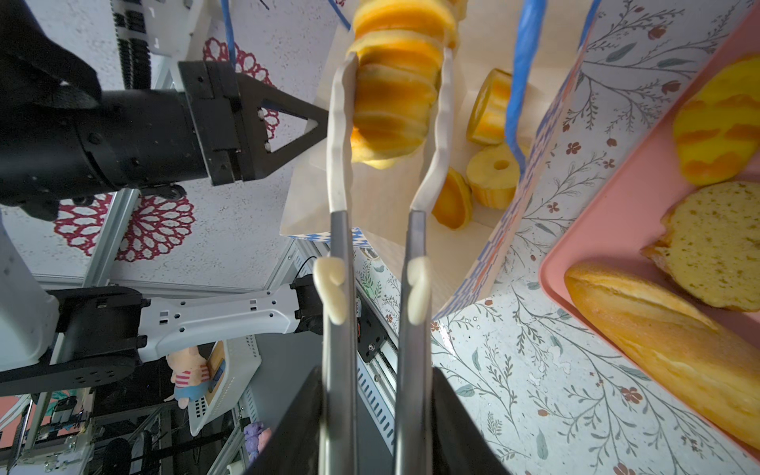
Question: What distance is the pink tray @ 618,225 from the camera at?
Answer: 0.311 meters.

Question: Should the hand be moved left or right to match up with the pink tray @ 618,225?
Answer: Right.

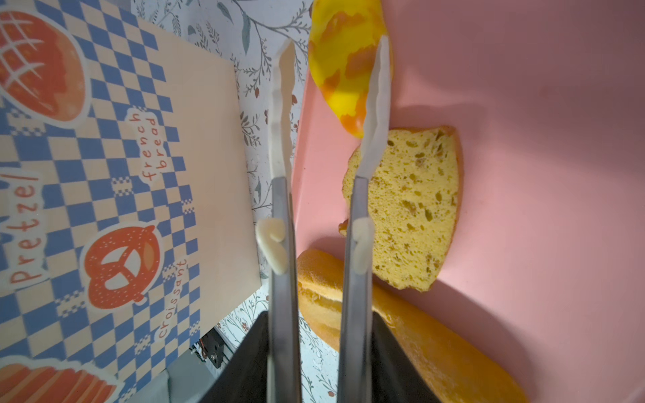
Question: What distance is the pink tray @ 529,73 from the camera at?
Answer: 0.127 meters.

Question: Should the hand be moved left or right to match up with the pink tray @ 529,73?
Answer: Right.

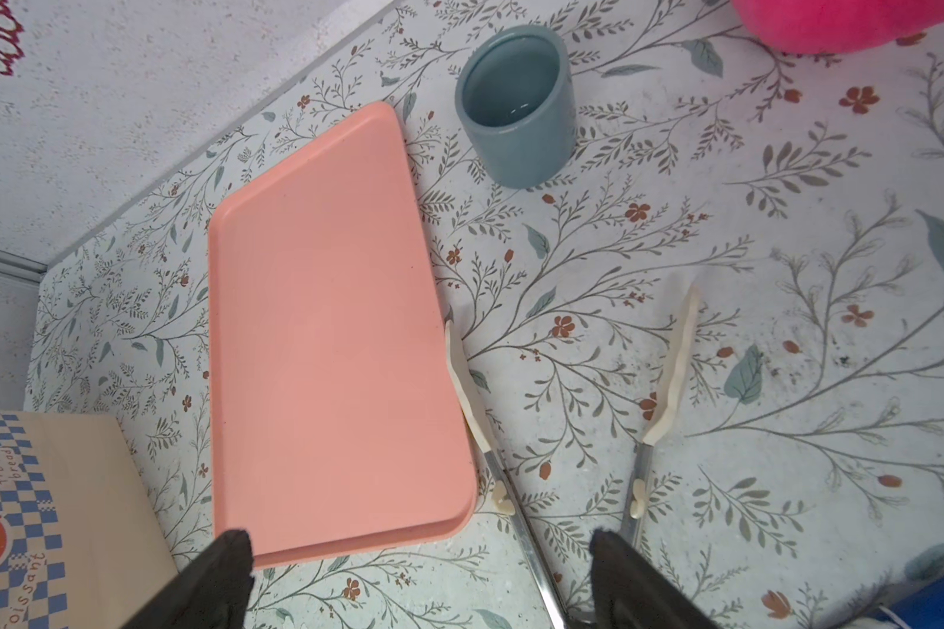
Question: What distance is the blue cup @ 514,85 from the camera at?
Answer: 0.295 meters.

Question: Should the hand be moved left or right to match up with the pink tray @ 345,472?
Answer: Left.

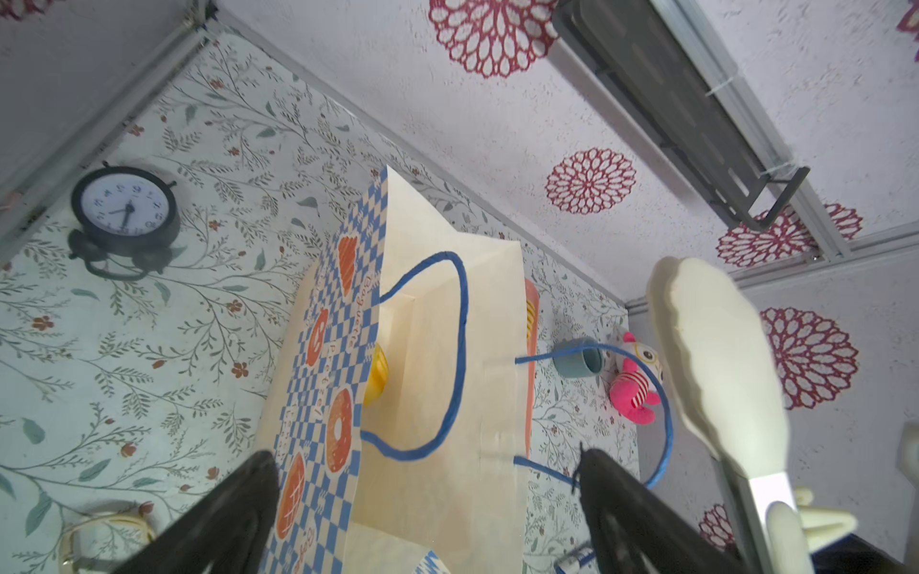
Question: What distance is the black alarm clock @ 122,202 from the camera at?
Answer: 0.355 meters.

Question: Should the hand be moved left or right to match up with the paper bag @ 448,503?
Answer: Right.

